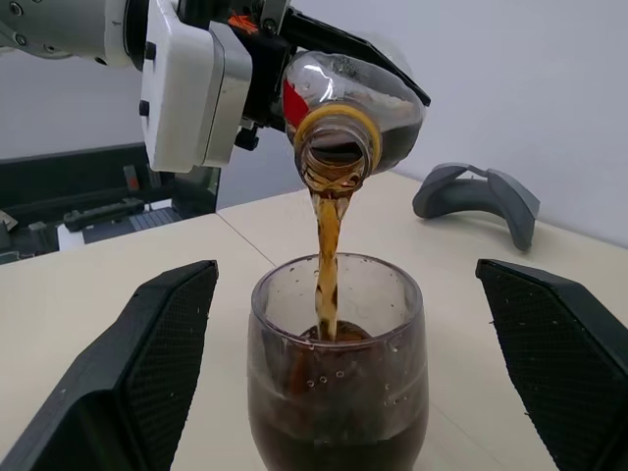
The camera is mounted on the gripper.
If I'm looking through this camera, how far away is point column 150, row 39? Answer in centimetres. Number only. Answer: 12.8
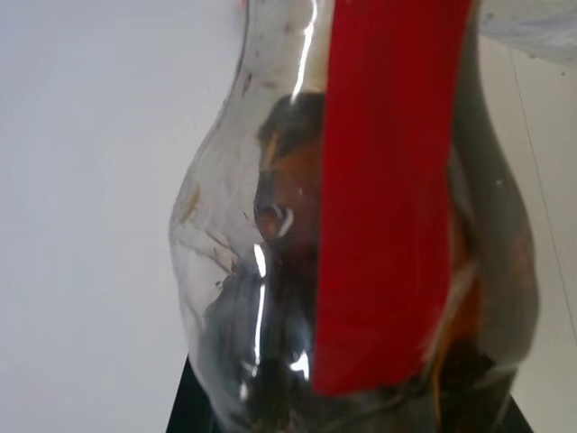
If I'm looking through this camera, how far away is point column 353, row 345? Answer in centimetres. Number only. Answer: 6.7
